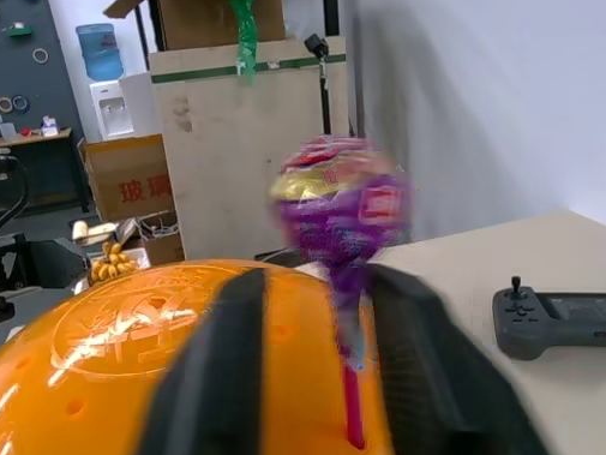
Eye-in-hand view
Find the distance between the surface at [221, 213] and the camera. Answer in centimetres.
105.5
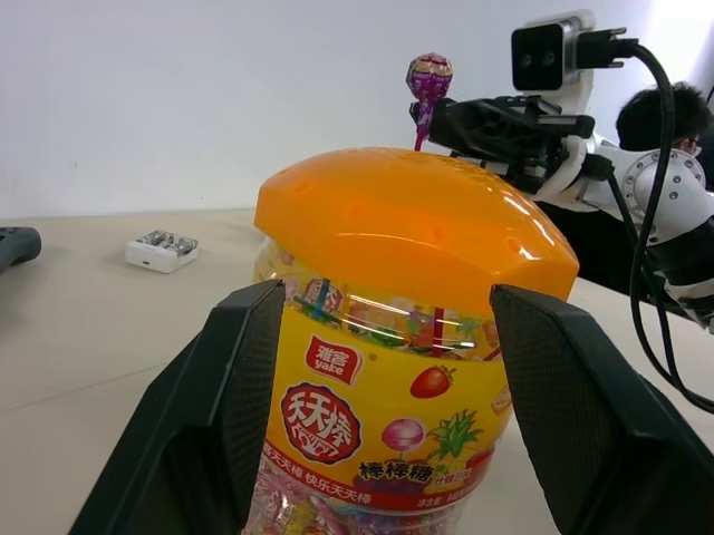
Find the distance between the surface at [369, 457] and the camera. Answer in centimetres.
14.9
